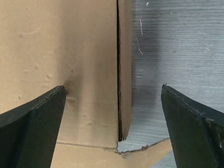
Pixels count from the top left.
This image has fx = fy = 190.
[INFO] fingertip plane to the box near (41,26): 1.7 inches
